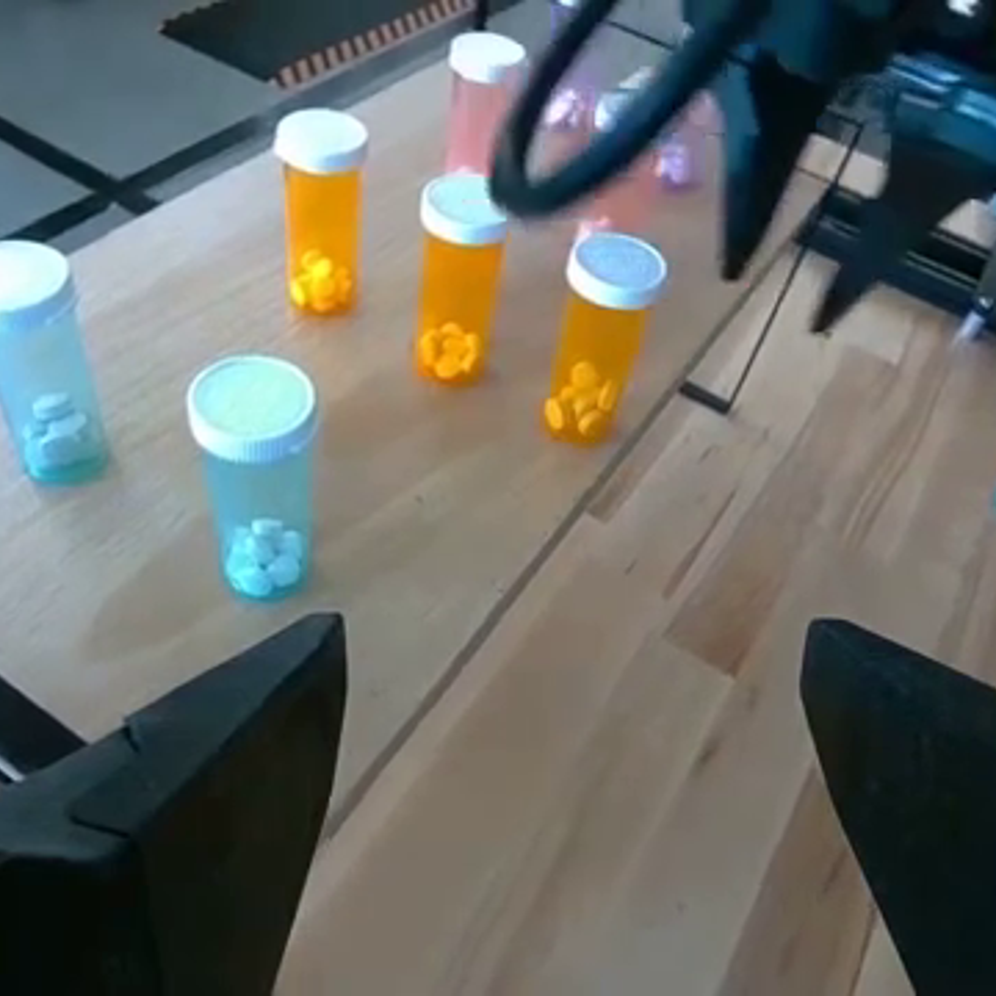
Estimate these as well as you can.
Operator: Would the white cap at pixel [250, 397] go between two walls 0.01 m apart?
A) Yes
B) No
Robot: B
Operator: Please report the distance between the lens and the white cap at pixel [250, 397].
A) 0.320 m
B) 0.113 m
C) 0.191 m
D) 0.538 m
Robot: C
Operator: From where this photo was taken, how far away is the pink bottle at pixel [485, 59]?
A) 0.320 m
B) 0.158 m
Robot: A
